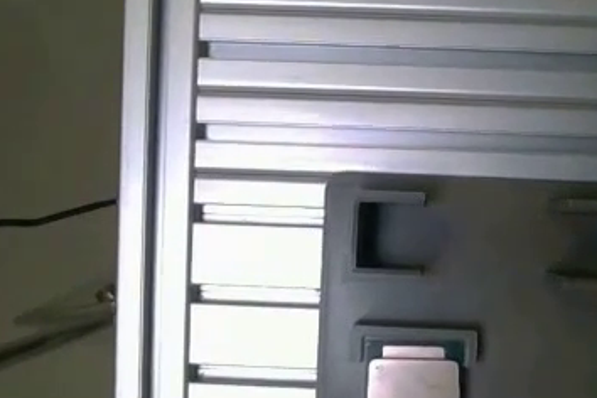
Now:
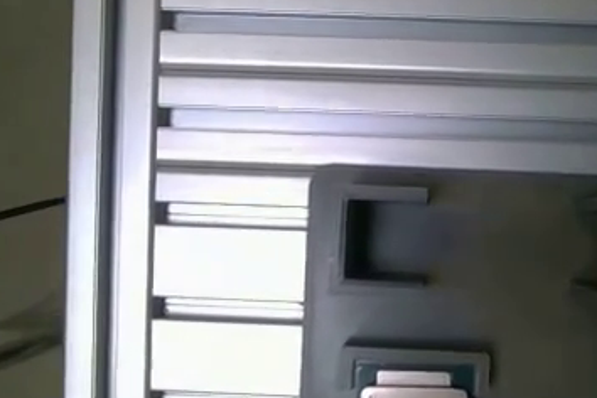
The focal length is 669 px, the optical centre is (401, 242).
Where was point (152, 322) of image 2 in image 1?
[191, 306]
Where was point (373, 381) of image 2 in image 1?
[379, 355]
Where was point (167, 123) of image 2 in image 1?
[204, 137]
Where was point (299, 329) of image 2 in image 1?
[316, 312]
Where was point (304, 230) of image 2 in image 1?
[321, 227]
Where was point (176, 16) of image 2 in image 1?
[211, 44]
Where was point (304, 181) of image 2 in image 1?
[321, 185]
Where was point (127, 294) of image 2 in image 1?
[169, 282]
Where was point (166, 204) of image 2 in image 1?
[202, 205]
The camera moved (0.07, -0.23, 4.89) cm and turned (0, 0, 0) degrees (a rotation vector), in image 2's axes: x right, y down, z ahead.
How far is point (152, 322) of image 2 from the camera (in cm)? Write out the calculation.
In image 1: (191, 306)
Lens distortion: small
Corrected for the turn = (191, 306) rotated by (0, 0, 0) degrees = (191, 306)
Parallax in x = 191 - 152 = 39 px
Pixels from centre = 191 - 401 = -210 px
Depth = (focal length * move right - pixels from centre * move ahead) / parallax = (669 * 0.07 - (-210) * 4.89) / 39 = (46.83 - (-1026.9)) / 39 = 1073.73 / 39 = 27.5 cm
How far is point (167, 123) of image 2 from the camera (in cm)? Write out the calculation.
In image 1: (204, 137)
Lens distortion: small
Corrected for the turn = (204, 137) rotated by (0, 0, 0) degrees = (204, 137)
Parallax in x = 204 - 167 = 37 px
Pixels from centre = 204 - 401 = -197 px
Depth = (focal length * move right - pixels from centre * move ahead) / parallax = (669 * 0.07 - (-197) * 4.89) / 37 = (46.83 - (-963.33)) / 37 = 1010.16 / 37 = 27.3 cm
